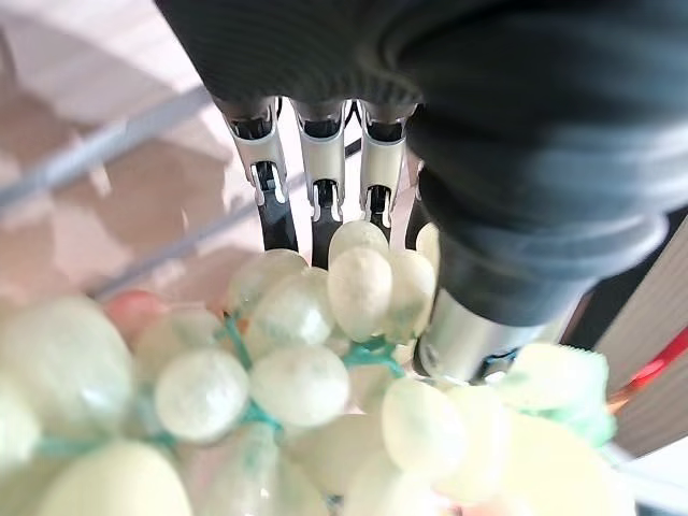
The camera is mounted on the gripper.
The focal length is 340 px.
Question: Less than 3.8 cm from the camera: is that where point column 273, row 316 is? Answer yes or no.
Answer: no

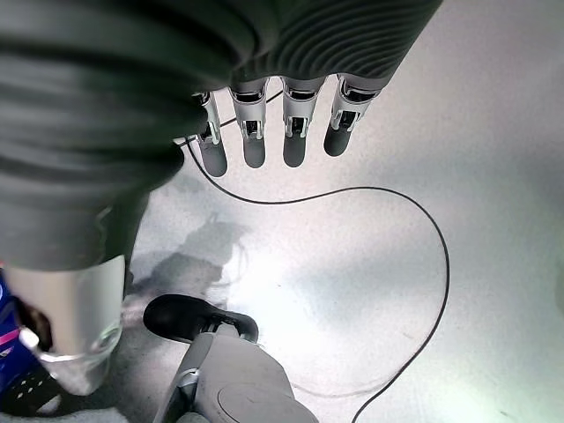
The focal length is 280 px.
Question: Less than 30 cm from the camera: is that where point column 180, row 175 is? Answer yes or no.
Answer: no

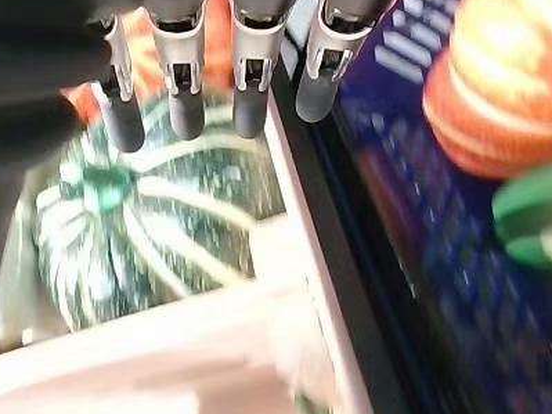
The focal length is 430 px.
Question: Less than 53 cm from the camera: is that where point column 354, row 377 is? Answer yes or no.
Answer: yes

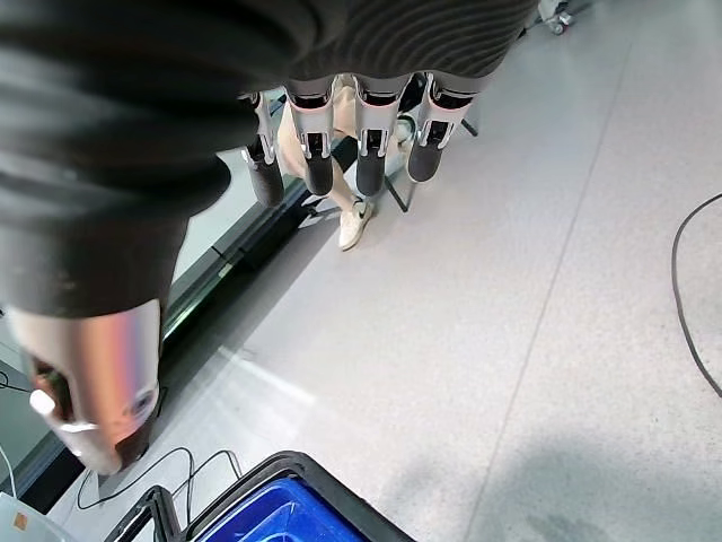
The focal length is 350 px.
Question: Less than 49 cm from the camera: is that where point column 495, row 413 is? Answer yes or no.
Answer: no

